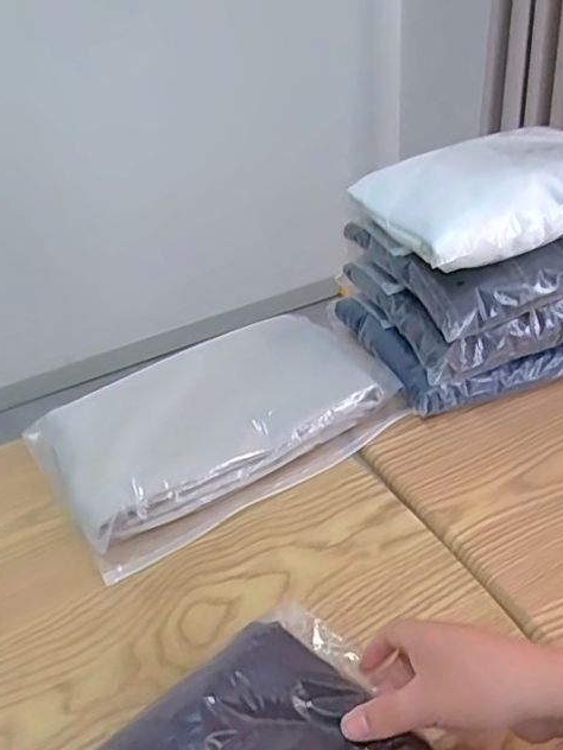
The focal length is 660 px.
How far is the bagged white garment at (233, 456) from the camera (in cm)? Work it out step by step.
Edge pixels: (73, 522), (376, 360)
Physical span: about 34.0 cm
Span in pixels = sqrt((376 - 73)^2 + (522 - 360)^2) = 344 px
Distance from the camera = focal length * physical span / span in pixels = 660 * 34.0 / 344 = 65.2 cm
